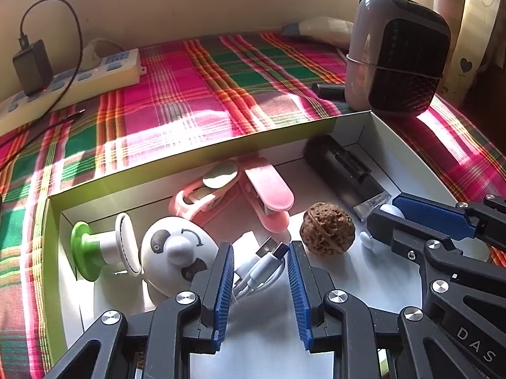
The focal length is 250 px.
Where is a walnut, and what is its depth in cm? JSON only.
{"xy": [326, 231], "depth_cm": 12.5}
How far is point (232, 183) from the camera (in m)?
0.146
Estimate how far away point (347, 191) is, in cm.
15.6
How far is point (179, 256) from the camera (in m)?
0.104
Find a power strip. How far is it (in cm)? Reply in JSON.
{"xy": [118, 71], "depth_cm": 24.0}
